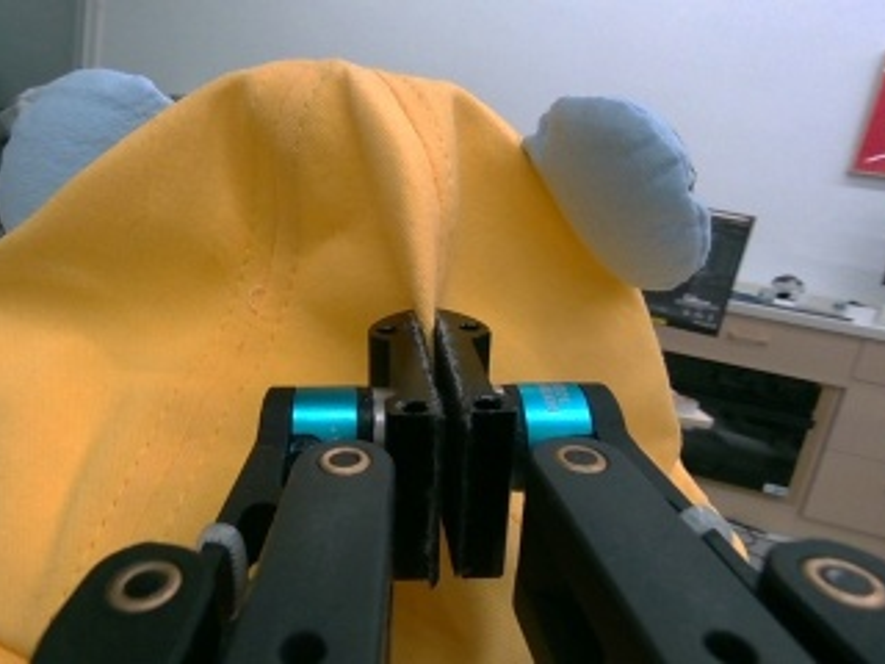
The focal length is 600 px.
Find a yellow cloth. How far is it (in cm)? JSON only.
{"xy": [324, 200], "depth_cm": 14.9}
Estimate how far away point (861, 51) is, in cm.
242.8
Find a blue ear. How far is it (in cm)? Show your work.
Position in the image: (609, 156)
Endpoints: (560, 100), (696, 270)
Span in the image = √((696 - 560)² + (270 - 100)²) = 218 px
True span ≈ 5.6 cm
Distance from the camera = focal length × true span / span in the image = 600 × 5.6 / 218 = 15.4 cm
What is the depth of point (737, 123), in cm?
258.8
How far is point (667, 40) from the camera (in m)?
2.602
